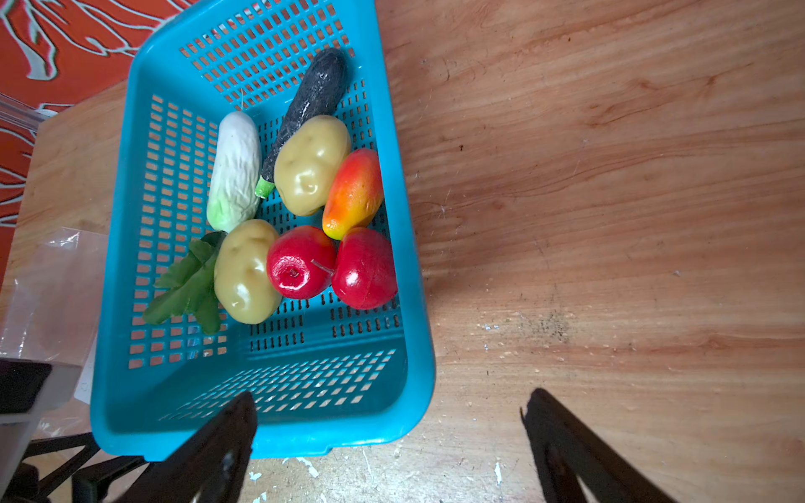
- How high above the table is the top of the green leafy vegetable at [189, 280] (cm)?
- The top of the green leafy vegetable at [189, 280] is 8.1 cm above the table.
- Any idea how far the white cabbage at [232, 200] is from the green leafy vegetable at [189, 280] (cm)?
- The green leafy vegetable at [189, 280] lies at a distance from the white cabbage at [232, 200] of about 8.2 cm.
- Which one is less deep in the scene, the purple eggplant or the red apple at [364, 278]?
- When the purple eggplant and the red apple at [364, 278] are compared by distance to the camera, the closer is the red apple.
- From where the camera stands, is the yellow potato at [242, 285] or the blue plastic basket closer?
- In this photo, of the yellow potato at [242, 285] and the blue plastic basket, the one closer to the camera is the blue plastic basket.
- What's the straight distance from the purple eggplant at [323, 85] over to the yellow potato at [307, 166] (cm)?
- The direct distance between the purple eggplant at [323, 85] and the yellow potato at [307, 166] works out to 9.2 cm.
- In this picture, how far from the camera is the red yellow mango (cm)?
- Along the camera's viewing axis, the red yellow mango is 23.4 cm out.
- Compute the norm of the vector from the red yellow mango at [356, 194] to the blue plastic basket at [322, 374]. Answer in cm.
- The estimated distance from the blue plastic basket at [322, 374] to the red yellow mango at [356, 194] is 13.5 cm.
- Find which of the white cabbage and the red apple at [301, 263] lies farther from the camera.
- As for the white cabbage and the red apple at [301, 263], the farther away is the white cabbage.
